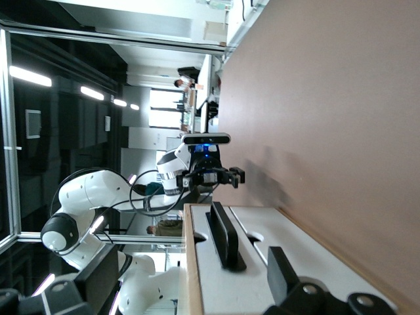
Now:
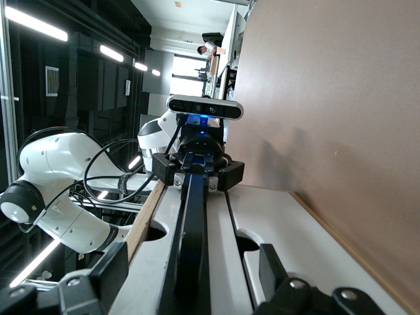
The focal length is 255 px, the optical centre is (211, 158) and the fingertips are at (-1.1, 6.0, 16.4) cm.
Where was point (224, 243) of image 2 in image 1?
[242, 240]
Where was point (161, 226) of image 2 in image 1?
[200, 235]
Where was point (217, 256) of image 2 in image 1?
[241, 246]
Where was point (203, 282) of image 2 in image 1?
[240, 258]
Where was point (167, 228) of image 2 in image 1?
[205, 235]
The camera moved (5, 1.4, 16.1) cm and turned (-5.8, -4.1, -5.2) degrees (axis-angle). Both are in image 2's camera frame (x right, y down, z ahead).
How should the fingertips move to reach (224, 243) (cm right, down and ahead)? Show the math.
Match in image 1: (242, 240)
Lens distortion: small
Corrected for the turn = (242, 240) rotated by (5.8, 4.1, 5.2) degrees = (253, 216)
Disparity in x = 253 − 224 = 29 px
Pixels from centre = 253 − 211 = 42 px
Depth = (focal length × move right − pixels from centre × move ahead) / disparity = (255 × 5 − 42 × 16.1) / 29 = (1275 − 676.2) / 29 = 598.8 / 29 = 20.6 cm
Right of the camera = (x − centre x) × depth / focal length = (224 − 211) × 20.6 / 255 = 1.1 cm
Down from the camera = (y − centre y) × depth / focal length = (243 − 158) × 20.6 / 255 = 6.9 cm
From the fingertips = (right, down, depth) − fingertips = (1.1, 6.9, 20.6) − (-1.1, 6.0, 16.4) = (2.2, 0.9, 4.2) cm
Would the fingertips close on that exact spot? no
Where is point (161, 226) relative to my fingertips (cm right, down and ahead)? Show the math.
Match in image 1: (200, 235)
Lens distortion: small
Corrected for the turn = (200, 235) rotated by (5.8, 4.1, 5.2) degrees = (213, 207)
Disparity in x = 213 − 161 = 52 px
Pixels from centre = 213 − 211 = 2 px
Depth = (focal length × move right − pixels from centre × move ahead) / disparity = (255 × 5 − 2 × 16.1) / 52 = (1275 − 32.2) / 52 = 1242.8 / 52 = 23.9 cm
Right of the camera = (x − centre x) × depth / focal length = (161 − 211) × 23.9 / 255 = -4.7 cm
Down from the camera = (y − centre y) × depth / focal length = (226 − 158) × 23.9 / 255 = 6.4 cm
From the fingertips = (right, down, depth) − fingertips = (-4.7, 6.4, 23.9) − (-1.1, 6.0, 16.4) = (-3.6, 0.4, 7.5) cm
Would the fingertips close on that exact spot? no
